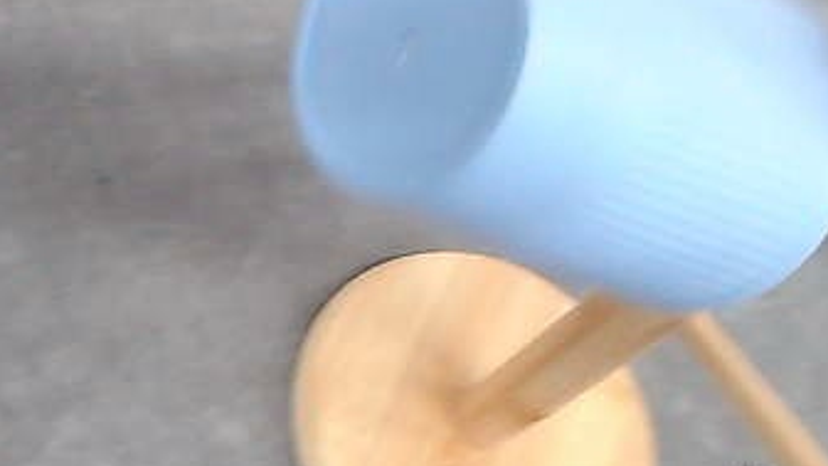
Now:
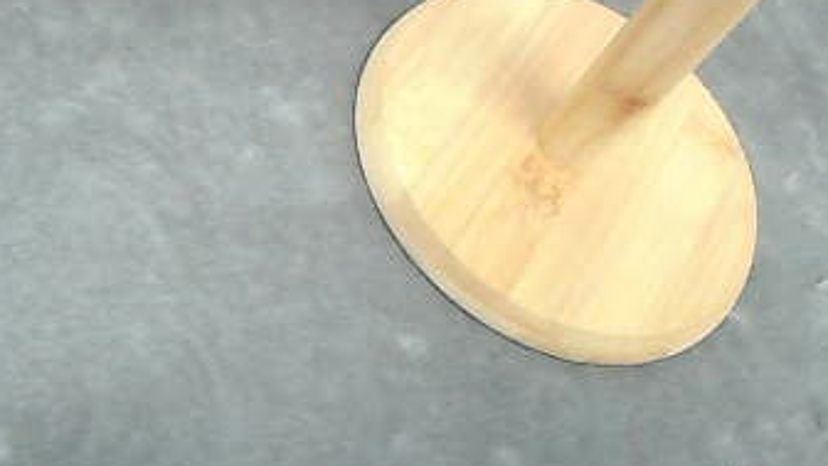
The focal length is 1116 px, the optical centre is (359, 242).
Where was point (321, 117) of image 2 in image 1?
[262, 427]
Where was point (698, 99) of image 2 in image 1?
hidden
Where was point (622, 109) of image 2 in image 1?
[527, 419]
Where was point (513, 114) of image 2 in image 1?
[433, 399]
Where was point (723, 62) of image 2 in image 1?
hidden
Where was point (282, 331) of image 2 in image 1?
out of view
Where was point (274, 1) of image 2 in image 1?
[211, 314]
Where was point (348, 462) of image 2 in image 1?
out of view
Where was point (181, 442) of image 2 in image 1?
out of view
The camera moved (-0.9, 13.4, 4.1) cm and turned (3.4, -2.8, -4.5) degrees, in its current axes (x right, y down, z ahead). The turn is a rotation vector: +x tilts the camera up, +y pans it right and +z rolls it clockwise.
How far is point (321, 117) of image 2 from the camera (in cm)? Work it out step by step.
In image 1: (262, 427)
Lens distortion: small
Corrected for the turn = (262, 427) rotated by (-3.4, 2.8, 4.5) degrees = (299, 489)
Parallax in y = 489 − 117 = 372 px
Pixels from centre = 489 − 242 = 247 px
Depth = (focal length × move down − pixels from centre × move ahead) / parallax = (1116 × 13.4 − 247 × 4.1) / 372 = (14954.4 − 1012.7) / 372 = 13941.7 / 372 = 37.5 cm
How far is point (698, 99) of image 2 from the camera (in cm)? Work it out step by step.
In image 1: hidden, so can't triangulate
Estimated depth ≈ 42.3 cm
